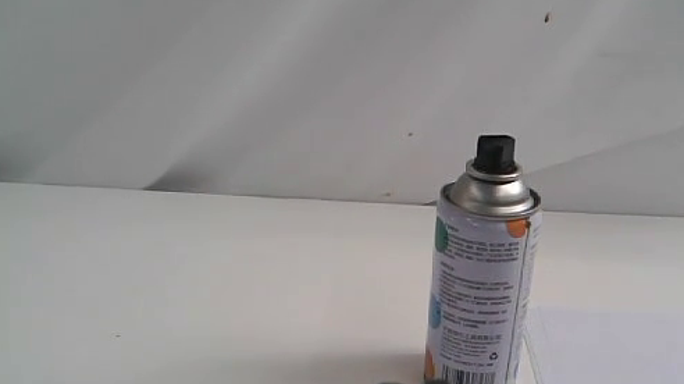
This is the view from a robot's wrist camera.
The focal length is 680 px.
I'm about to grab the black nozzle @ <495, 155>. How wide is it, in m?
Approximately 0.021 m
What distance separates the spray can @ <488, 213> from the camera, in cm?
Approximately 36.9 cm
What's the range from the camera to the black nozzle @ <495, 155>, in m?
Approximately 0.377 m
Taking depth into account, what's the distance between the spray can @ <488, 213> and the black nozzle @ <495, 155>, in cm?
Approximately 3.4 cm
